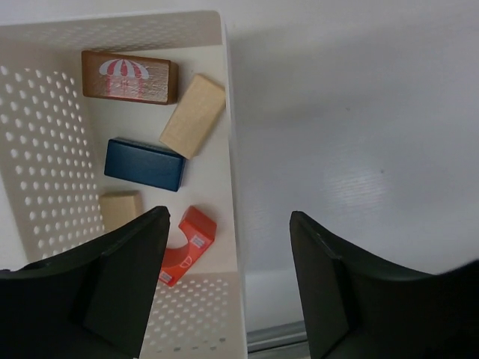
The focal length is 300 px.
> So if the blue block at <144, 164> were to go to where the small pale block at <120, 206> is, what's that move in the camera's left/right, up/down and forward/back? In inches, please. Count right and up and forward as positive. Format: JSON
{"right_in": -1.0, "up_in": -1.3, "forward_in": 0.5}
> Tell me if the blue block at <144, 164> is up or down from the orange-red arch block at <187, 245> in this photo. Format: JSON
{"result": "up"}
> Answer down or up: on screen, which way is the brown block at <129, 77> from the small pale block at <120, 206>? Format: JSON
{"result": "up"}
